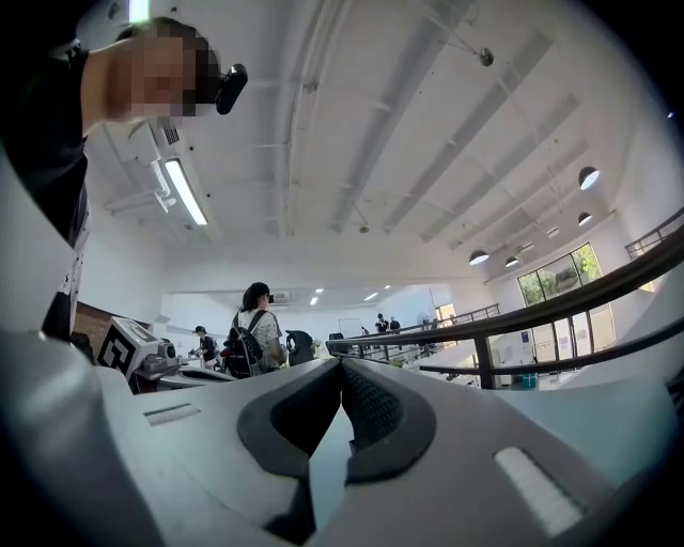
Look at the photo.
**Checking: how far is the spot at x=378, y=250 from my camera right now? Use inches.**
170.5

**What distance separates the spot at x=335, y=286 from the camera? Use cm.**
379.3

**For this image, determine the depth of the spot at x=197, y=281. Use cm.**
286.2

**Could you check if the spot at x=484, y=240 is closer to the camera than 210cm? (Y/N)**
N

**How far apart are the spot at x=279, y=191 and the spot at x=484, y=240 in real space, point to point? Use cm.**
676.9

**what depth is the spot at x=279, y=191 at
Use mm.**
2443

